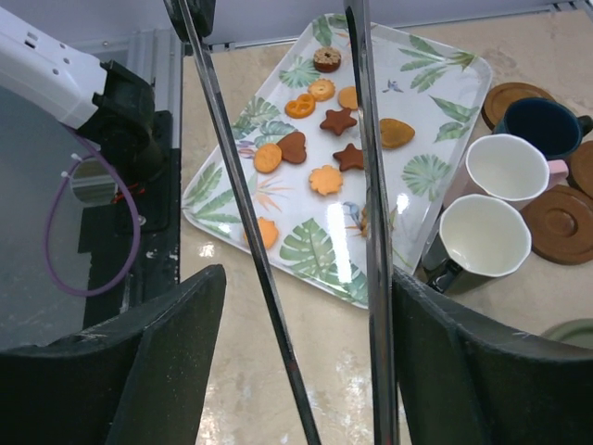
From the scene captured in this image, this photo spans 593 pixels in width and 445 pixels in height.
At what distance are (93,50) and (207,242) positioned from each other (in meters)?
0.427

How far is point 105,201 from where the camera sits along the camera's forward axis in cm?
48.5

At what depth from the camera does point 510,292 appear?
0.424m

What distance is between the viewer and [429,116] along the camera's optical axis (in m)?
0.531

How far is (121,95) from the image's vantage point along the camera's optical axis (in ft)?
1.279

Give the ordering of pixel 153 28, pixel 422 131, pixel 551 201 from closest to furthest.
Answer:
pixel 551 201 → pixel 422 131 → pixel 153 28

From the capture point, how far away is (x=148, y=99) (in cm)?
41.7

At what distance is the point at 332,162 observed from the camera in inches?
19.63

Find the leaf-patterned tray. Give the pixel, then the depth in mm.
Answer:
(435, 65), 575 mm

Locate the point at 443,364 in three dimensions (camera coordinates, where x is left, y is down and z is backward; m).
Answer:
(-0.032, 0.031, -0.082)

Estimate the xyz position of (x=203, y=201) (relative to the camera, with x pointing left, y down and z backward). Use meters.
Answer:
(0.134, -0.035, -0.486)

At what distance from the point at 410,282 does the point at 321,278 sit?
1.048 feet

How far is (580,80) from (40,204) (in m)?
0.816

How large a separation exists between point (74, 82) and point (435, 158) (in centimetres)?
43.2

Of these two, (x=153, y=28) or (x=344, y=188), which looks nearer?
(x=344, y=188)

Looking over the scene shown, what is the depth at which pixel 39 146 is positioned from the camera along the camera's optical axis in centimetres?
53.4

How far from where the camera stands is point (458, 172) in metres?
0.389

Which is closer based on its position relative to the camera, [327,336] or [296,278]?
[327,336]
